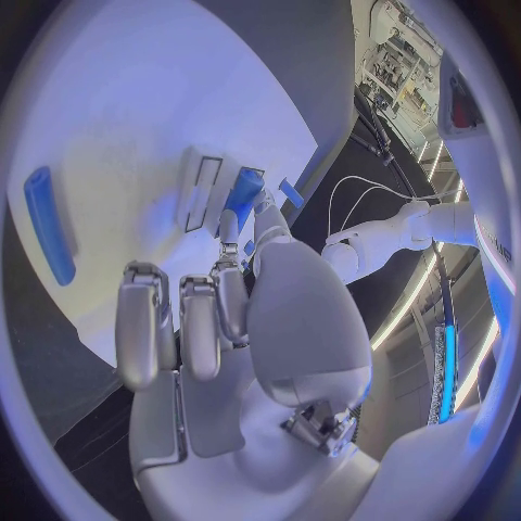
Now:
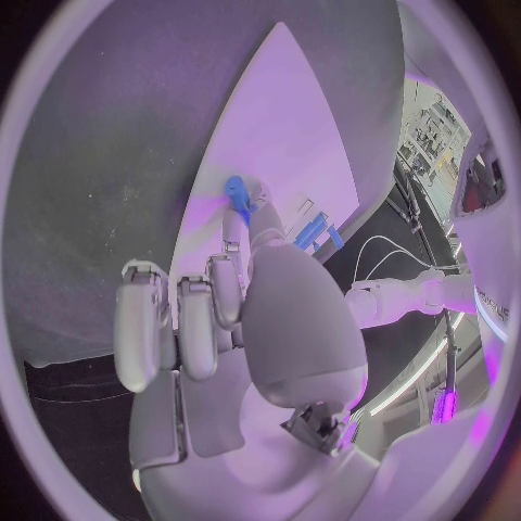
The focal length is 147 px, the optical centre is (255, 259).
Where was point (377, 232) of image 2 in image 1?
[347, 172]
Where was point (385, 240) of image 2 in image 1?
[357, 179]
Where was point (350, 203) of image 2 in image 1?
[303, 145]
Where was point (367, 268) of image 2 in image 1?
[341, 215]
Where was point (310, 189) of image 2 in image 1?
[217, 141]
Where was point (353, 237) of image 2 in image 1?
[321, 184]
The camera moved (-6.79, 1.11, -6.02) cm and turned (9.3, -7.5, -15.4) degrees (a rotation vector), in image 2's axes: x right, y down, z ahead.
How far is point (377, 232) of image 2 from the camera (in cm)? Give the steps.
In image 1: (347, 172)
Lens distortion: too large to triangulate
Depth by eye ≈ 59.7 cm
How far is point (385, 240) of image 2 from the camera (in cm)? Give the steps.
In image 1: (357, 179)
Lens distortion: too large to triangulate
Depth by eye ≈ 57.2 cm
